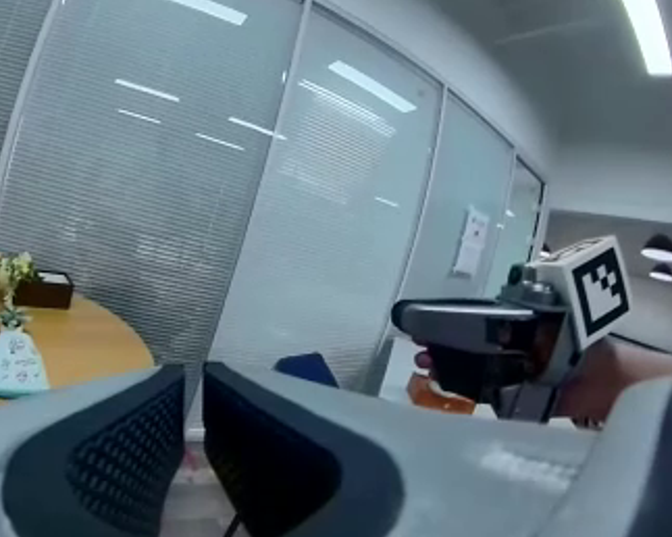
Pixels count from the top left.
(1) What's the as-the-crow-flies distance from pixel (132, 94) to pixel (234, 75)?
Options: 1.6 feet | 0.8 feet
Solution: 1.6 feet
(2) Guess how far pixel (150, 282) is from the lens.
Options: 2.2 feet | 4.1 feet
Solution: 4.1 feet
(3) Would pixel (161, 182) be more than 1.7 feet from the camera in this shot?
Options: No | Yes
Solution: Yes
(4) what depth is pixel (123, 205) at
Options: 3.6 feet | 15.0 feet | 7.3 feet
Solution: 3.6 feet
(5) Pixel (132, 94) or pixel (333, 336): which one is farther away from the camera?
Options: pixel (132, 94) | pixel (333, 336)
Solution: pixel (333, 336)
